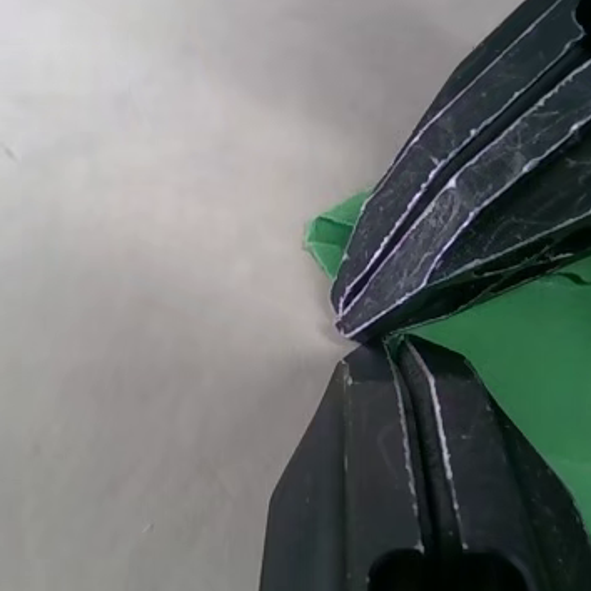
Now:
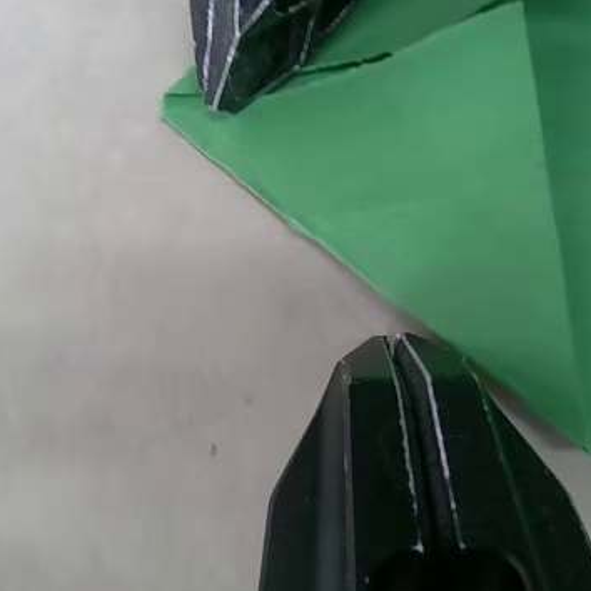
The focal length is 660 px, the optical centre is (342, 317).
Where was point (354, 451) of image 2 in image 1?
on the gripper
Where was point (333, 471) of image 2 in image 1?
on the gripper
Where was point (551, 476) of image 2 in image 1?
on the gripper
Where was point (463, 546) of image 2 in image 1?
on the gripper
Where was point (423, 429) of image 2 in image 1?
on the gripper
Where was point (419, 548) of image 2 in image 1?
on the gripper
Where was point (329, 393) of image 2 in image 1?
on the gripper
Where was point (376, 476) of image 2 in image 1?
on the gripper
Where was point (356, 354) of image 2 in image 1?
on the gripper
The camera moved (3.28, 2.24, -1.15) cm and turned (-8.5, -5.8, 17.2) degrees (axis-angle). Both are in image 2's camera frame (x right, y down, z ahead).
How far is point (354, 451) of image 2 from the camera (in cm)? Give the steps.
Same point in image 1: it moves with the camera, so can't triangulate
Depth by eye ≈ 6.7 cm
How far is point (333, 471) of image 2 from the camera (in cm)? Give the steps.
Same point in image 1: it moves with the camera, so can't triangulate
Depth by eye ≈ 6.7 cm
